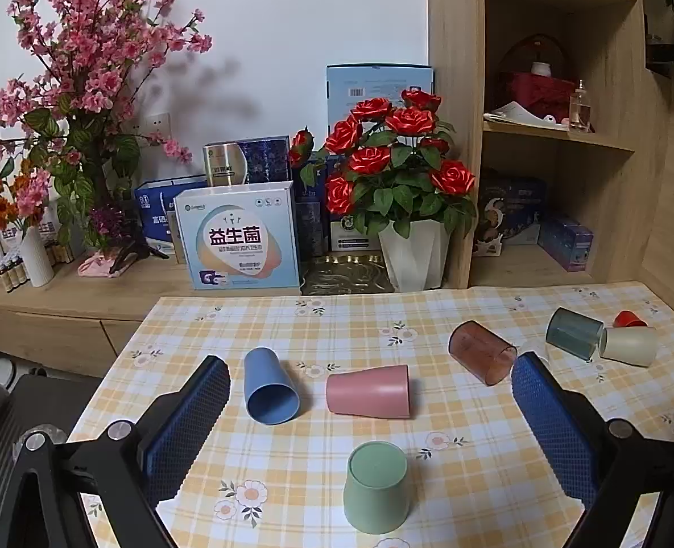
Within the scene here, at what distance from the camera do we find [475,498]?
0.319m

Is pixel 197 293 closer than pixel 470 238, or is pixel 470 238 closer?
pixel 470 238

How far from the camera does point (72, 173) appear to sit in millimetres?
787

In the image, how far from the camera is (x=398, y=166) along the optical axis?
1.755 ft

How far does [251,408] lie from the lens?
0.435 metres

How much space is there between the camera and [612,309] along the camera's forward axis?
0.600 m

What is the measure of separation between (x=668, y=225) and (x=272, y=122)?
3.596ft

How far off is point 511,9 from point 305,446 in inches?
43.85

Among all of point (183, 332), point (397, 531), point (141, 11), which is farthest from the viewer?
point (141, 11)

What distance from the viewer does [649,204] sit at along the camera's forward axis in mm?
592

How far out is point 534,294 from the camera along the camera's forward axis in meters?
0.688

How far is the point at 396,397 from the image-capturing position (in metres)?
0.408

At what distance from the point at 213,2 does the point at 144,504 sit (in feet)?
3.656

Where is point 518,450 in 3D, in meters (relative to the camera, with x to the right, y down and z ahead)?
(0.226, 0.231, 0.366)

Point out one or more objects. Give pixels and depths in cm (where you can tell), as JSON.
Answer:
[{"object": "blue-white box", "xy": [240, 245], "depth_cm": 77.3}, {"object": "teal clear cup", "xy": [574, 333]}, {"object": "cream cup", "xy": [628, 346], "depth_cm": 43.4}, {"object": "pink cup", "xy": [369, 390], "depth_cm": 42.2}, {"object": "brown clear cup", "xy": [480, 353]}, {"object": "blue cup", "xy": [269, 387]}]

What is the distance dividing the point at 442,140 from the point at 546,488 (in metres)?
0.651

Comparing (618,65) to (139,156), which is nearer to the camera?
(618,65)

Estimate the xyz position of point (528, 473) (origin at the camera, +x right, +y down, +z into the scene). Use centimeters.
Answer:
(22.6, 25.0, 33.2)
